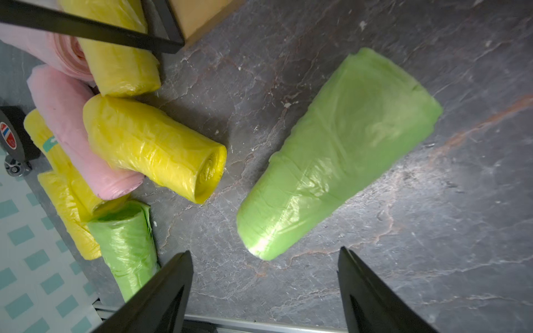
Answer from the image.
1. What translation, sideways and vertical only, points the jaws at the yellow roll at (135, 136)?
0.110 m to the left, then 0.034 m up
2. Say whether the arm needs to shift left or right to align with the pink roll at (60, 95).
left
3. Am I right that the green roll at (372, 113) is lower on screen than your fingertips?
no
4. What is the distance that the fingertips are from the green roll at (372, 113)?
~0.090 m
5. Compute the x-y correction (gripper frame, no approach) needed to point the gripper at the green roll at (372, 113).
0.053 m to the right, then 0.066 m up
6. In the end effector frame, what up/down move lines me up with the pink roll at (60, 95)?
0.058 m up
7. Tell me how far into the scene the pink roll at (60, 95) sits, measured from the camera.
~0.194 m
